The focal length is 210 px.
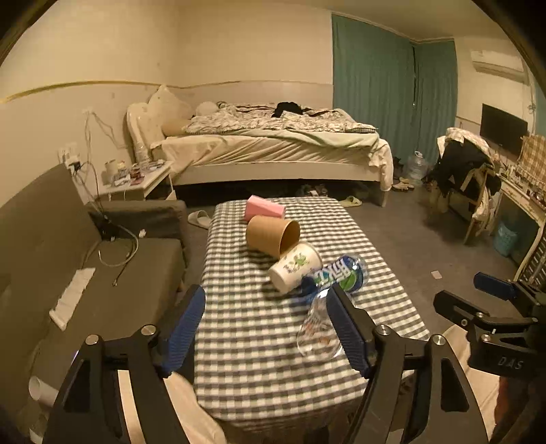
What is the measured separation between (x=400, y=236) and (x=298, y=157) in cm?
97.5

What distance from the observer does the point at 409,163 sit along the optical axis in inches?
88.47

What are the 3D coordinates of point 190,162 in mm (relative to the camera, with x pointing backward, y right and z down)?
(-1436, -554, -532)

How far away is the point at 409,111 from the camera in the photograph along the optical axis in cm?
248.2

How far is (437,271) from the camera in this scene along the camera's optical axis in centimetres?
102.5

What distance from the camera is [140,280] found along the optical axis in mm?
644

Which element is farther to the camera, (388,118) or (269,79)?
(388,118)

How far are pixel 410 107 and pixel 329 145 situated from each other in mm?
2702

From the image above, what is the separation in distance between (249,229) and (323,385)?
0.320 metres

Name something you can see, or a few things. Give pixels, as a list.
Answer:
- clear cup (319, 331)

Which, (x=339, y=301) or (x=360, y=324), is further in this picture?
(x=339, y=301)

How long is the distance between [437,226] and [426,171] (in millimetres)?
1089

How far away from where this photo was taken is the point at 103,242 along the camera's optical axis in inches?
31.91

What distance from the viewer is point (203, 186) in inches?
73.17

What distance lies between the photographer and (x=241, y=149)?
56.08 inches

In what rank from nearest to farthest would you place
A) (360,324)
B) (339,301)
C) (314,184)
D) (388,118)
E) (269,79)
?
1. (360,324)
2. (339,301)
3. (314,184)
4. (269,79)
5. (388,118)

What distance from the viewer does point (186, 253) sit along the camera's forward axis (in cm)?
93.4

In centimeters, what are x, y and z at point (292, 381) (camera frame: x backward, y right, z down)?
(-23.4, 3.7, 20.0)
